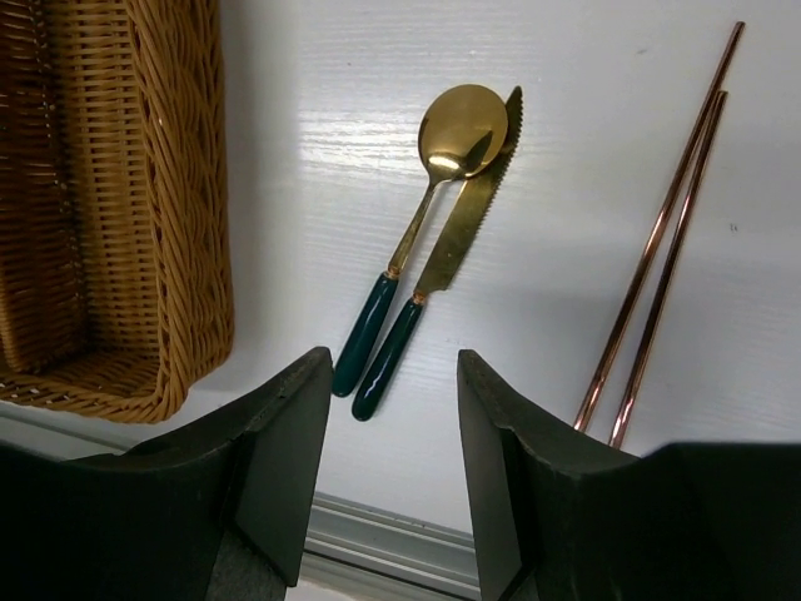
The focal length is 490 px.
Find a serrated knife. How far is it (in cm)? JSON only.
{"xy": [477, 194], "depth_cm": 24.2}
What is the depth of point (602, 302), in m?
0.239
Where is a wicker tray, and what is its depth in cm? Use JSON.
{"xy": [118, 307], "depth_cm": 32.4}
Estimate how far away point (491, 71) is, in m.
0.229
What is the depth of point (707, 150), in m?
0.210
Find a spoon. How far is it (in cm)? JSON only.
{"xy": [466, 124], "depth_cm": 23.3}
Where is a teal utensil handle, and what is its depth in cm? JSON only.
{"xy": [379, 374], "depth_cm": 27.6}
